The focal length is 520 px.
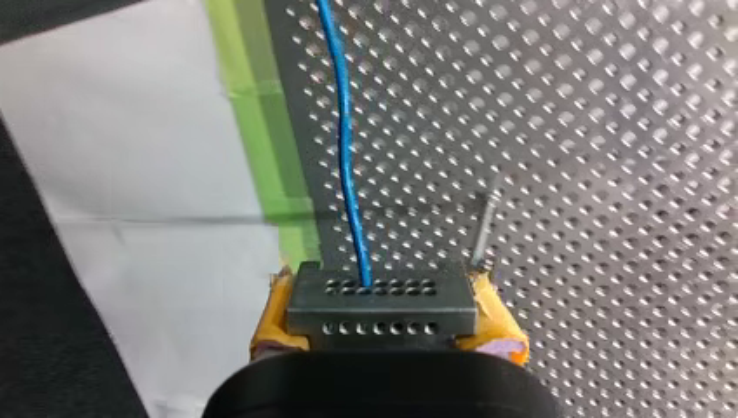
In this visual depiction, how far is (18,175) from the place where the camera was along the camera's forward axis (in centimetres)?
54.8

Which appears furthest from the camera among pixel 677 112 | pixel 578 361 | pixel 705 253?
pixel 578 361

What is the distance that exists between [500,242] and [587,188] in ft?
0.254

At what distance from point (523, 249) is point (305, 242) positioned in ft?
0.624

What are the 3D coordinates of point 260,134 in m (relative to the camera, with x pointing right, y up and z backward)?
(-0.095, 0.076, -0.448)

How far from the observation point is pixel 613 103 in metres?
0.361

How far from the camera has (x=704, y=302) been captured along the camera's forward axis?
0.396 metres

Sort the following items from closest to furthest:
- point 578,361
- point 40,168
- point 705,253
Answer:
point 705,253 < point 578,361 < point 40,168

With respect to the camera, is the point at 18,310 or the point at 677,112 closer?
the point at 677,112

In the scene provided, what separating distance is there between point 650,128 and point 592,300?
143 mm

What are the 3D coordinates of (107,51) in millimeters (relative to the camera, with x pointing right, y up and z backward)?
(-233, 152, -464)

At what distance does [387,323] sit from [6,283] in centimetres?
59.7

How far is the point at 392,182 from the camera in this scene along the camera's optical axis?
429mm

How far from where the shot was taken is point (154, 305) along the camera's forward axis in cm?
57.8

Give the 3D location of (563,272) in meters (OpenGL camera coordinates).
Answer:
(0.152, -0.039, -0.417)

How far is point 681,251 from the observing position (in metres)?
0.388

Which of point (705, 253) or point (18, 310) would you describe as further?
point (18, 310)

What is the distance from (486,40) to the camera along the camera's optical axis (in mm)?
369

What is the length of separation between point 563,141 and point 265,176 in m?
0.247

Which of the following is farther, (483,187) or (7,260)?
(7,260)

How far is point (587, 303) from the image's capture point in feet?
1.386

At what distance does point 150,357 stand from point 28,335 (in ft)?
0.422

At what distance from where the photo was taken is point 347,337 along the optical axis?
0.363 ft
